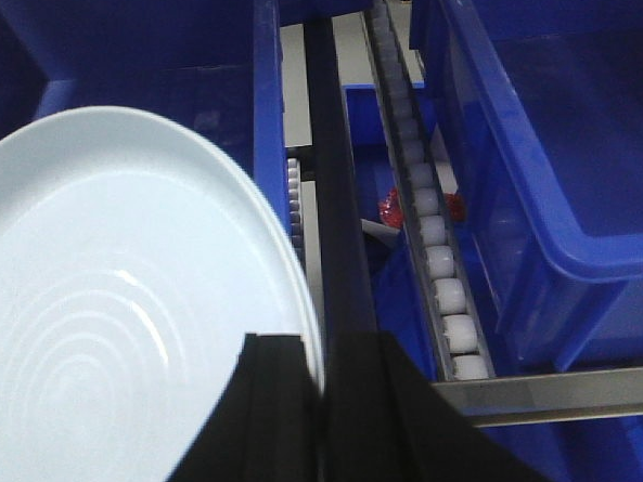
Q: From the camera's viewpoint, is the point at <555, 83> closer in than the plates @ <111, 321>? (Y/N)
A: N
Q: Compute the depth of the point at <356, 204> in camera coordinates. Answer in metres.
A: Approx. 0.502 m
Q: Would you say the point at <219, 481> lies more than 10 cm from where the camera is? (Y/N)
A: N
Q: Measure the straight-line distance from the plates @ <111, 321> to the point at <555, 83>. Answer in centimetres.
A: Approx. 59.4 cm
